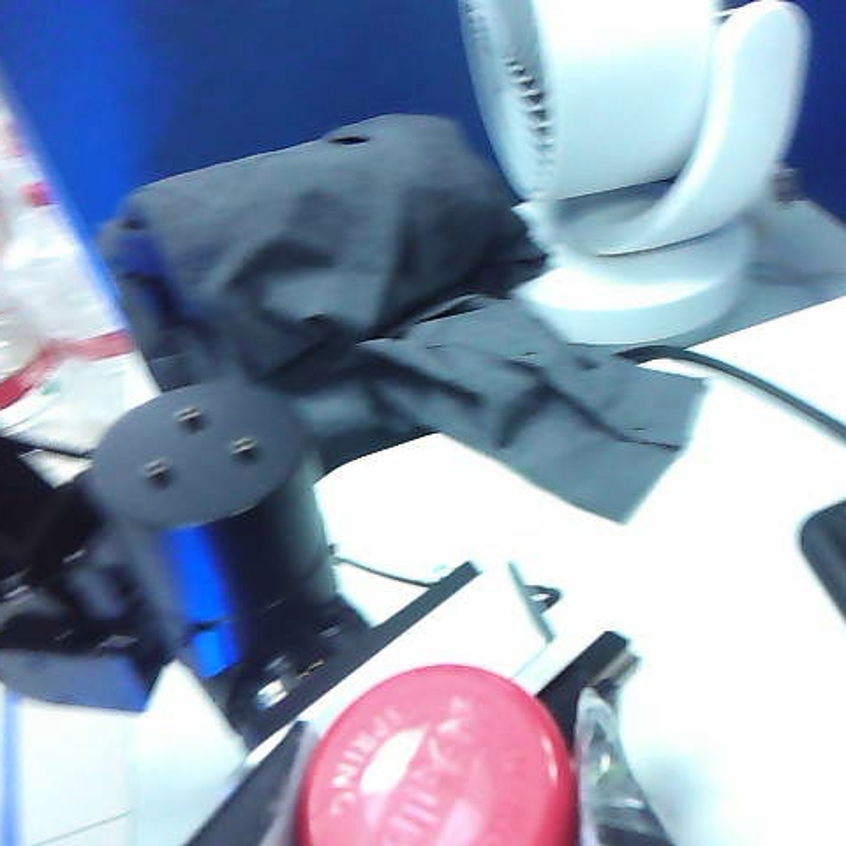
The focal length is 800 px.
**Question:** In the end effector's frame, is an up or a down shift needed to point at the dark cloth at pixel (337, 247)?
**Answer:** down

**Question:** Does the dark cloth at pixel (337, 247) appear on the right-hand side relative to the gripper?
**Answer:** no

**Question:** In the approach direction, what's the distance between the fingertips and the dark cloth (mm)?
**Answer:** roughly 373 mm

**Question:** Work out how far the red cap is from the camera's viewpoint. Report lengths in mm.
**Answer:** roughly 92 mm

